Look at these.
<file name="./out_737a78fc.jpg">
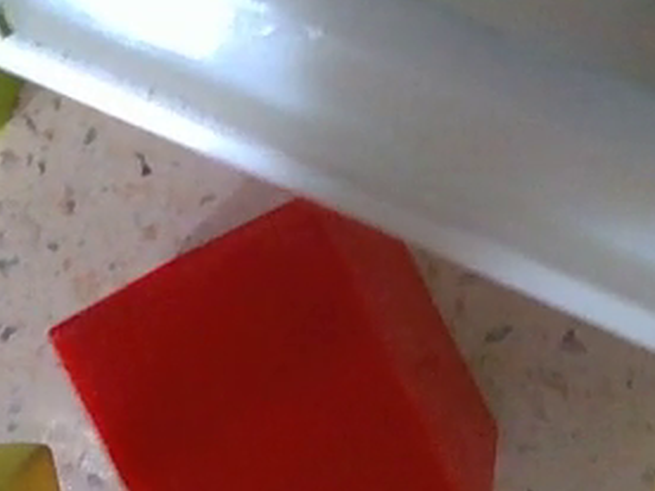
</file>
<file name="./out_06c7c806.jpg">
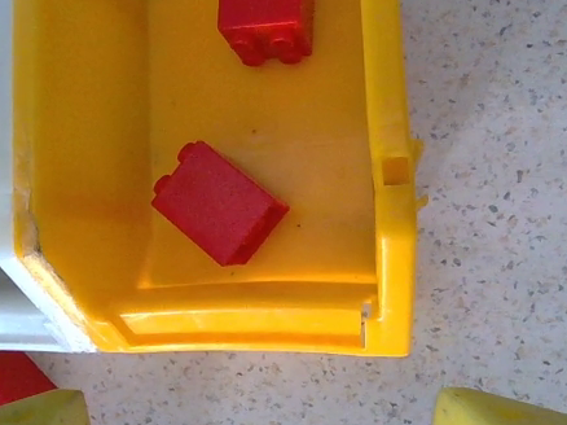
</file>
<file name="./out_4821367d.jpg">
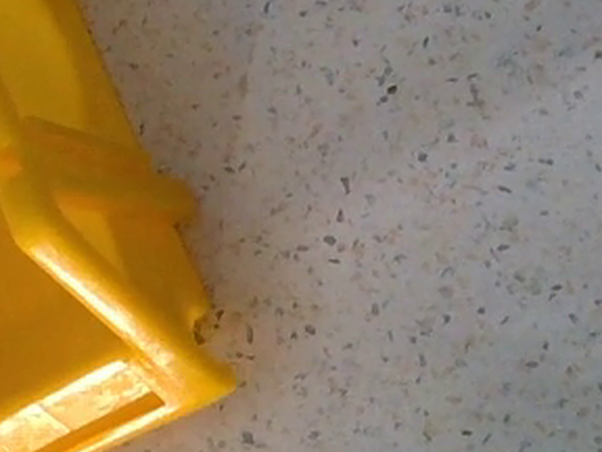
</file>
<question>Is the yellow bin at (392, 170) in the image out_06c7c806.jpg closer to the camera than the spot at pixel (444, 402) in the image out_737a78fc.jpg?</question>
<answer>No</answer>
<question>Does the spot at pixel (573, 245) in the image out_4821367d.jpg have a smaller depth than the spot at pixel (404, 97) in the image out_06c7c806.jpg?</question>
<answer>No</answer>
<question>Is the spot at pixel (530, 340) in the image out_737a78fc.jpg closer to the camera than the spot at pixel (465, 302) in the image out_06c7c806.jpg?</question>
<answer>Yes</answer>
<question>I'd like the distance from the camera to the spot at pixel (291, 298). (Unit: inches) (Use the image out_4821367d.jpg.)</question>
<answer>8.8 inches</answer>
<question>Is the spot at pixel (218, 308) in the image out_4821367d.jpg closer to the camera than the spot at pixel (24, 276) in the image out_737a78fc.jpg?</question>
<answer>No</answer>
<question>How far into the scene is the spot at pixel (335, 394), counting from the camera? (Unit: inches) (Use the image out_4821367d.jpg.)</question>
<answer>8.6 inches</answer>
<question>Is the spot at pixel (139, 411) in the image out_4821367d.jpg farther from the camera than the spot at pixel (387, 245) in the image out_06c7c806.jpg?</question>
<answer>Yes</answer>
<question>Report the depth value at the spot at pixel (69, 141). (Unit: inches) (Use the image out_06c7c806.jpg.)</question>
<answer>6.8 inches</answer>
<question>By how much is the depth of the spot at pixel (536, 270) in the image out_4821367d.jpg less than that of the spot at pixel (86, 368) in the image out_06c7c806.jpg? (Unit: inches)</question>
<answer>1.3 inches</answer>
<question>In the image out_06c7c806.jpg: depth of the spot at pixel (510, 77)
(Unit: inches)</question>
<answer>8.0 inches</answer>
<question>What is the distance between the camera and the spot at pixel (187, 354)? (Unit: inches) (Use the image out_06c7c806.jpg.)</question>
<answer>8.8 inches</answer>
